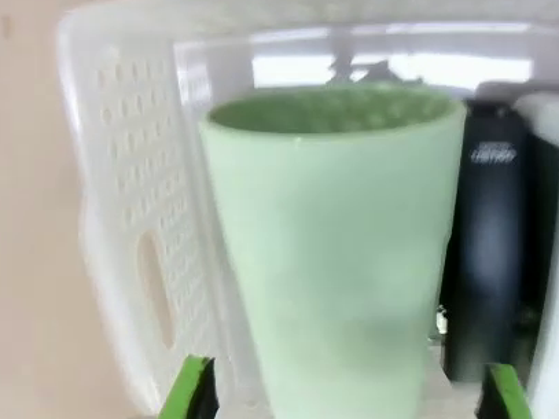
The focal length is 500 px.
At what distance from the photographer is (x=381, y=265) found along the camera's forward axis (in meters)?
0.144

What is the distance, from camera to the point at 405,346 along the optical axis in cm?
16.6

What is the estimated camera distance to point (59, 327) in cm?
27.8

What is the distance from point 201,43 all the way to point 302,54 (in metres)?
0.044

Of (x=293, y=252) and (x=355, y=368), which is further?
(x=355, y=368)

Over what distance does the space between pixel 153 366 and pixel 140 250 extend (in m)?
0.047

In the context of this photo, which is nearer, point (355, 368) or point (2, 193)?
point (355, 368)

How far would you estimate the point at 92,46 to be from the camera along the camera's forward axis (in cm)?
14.4

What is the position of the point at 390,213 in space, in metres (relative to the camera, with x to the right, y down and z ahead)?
(0.031, 0.001, 0.136)

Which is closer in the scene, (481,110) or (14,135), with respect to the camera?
(481,110)

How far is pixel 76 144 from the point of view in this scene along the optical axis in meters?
0.233

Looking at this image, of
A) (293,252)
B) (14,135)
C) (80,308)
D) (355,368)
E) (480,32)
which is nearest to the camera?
(293,252)

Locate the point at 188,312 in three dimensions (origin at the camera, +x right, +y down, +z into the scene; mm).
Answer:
(-42, 47, 224)

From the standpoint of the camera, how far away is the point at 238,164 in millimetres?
136

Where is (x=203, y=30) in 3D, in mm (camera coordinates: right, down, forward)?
(-33, -75, 200)

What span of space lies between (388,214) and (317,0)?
2.73 inches

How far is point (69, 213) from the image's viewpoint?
248mm

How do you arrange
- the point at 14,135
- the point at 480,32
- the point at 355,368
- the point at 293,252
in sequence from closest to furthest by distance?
the point at 293,252, the point at 355,368, the point at 480,32, the point at 14,135

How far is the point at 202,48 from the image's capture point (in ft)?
0.679

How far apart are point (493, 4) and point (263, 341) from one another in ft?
0.482

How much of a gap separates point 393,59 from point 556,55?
0.241 feet

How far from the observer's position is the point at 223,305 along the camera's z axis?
0.257 metres
